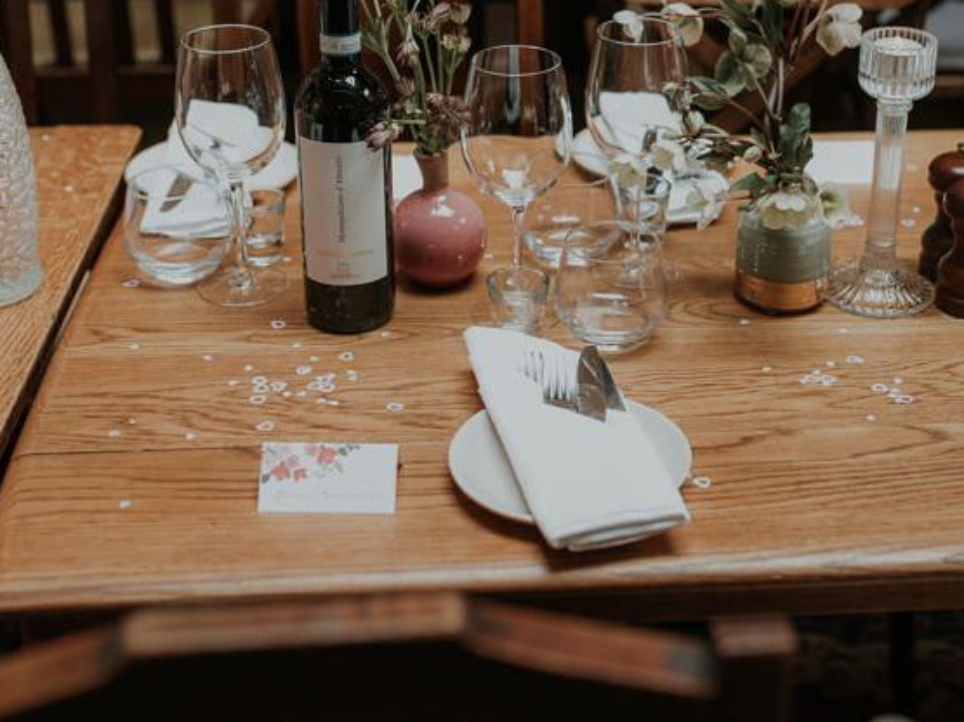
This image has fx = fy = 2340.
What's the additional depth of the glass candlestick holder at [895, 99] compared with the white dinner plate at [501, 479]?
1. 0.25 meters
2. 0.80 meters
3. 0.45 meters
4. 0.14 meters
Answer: 1. 0.25 meters
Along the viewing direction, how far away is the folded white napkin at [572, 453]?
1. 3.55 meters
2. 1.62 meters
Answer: 2. 1.62 meters
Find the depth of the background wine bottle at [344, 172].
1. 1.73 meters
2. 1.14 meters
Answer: 1. 1.73 meters
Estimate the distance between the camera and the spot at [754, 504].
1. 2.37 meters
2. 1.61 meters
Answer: 2. 1.61 meters
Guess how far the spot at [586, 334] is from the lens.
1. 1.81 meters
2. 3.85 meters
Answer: 1. 1.81 meters
